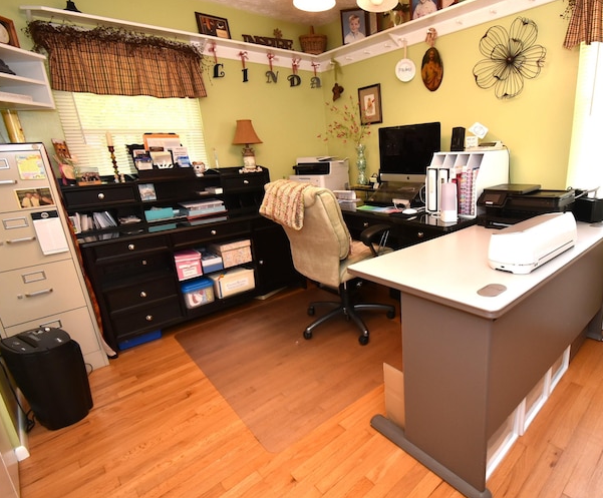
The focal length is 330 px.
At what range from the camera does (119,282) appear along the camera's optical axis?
7.80 feet

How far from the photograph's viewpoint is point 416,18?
2436 millimetres

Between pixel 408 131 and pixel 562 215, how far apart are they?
57.8 inches

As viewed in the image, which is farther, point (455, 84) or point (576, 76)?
point (455, 84)

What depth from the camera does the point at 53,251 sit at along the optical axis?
1.98 m

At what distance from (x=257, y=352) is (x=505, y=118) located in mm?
2365

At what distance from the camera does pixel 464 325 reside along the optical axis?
1.08 metres

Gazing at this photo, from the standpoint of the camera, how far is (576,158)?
193 centimetres

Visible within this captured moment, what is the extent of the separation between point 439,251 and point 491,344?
23.2 inches

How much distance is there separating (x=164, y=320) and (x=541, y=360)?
235 centimetres

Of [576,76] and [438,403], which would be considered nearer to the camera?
[438,403]

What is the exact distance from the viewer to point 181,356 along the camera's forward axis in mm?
2304

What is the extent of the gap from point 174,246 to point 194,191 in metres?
0.62

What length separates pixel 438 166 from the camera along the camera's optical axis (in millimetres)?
2246

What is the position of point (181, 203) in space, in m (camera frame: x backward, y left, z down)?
(-2.80, 1.03, -0.39)

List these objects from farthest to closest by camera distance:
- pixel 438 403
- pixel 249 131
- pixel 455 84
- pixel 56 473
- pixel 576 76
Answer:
1. pixel 249 131
2. pixel 455 84
3. pixel 576 76
4. pixel 56 473
5. pixel 438 403

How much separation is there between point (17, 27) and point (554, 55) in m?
3.40

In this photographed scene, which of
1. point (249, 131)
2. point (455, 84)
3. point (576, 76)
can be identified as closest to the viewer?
point (576, 76)

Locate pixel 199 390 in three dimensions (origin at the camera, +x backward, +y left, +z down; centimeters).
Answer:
(-195, 60, 83)

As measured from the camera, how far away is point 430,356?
122cm

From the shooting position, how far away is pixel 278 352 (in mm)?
2241

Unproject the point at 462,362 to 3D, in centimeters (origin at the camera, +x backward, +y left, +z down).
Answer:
(-112, -55, 39)
